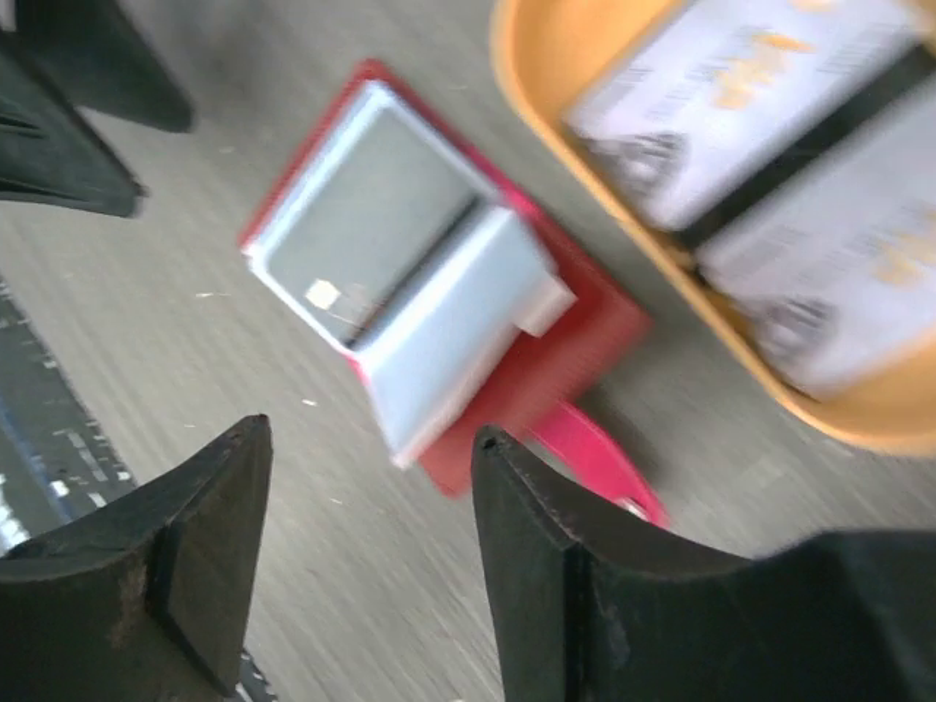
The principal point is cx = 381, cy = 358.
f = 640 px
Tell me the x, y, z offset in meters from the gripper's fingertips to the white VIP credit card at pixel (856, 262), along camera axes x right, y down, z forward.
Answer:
(0.150, -0.048, 0.045)
